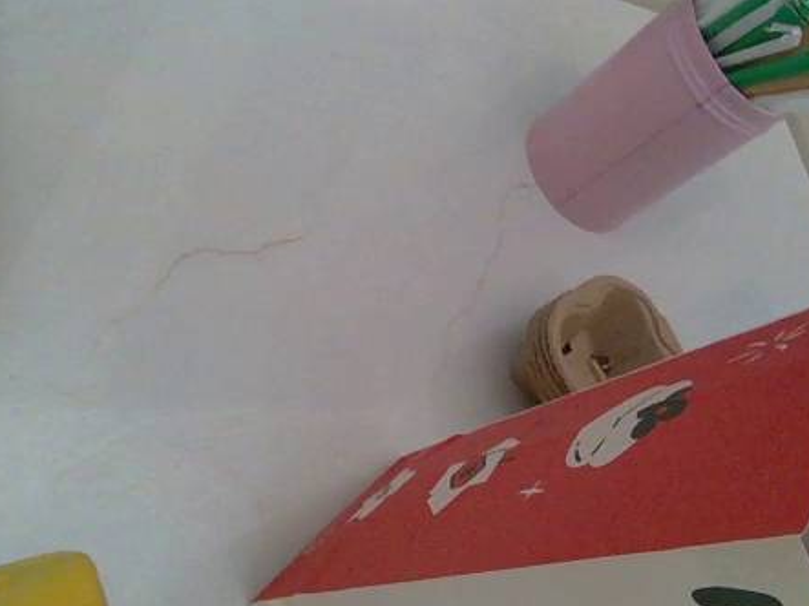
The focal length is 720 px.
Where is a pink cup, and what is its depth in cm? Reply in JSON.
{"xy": [656, 114], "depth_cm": 45.0}
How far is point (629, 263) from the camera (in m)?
0.558
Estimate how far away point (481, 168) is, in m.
0.504
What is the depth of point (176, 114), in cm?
38.6
